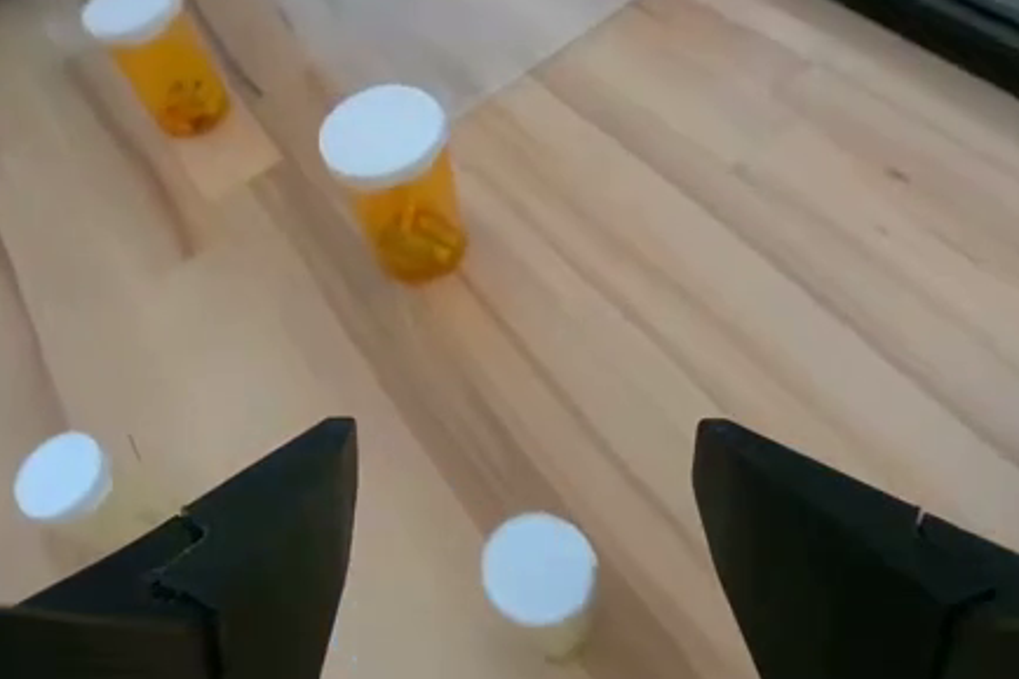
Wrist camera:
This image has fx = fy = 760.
need width of the round white cap @ 64,480
(Unit: metres) Format: JSON

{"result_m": 0.027}

What is the true length of the small bottle @ 383,135, not its size in pixels? (Unit: metres) Format: JSON

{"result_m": 0.075}

Do you know how wide the small bottle @ 383,135 is? (Unit: metres) Format: JSON

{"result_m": 0.038}

Can you tell how far the small bottle @ 383,135 is from the camera? (Unit: metres) Format: JSON

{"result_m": 0.266}

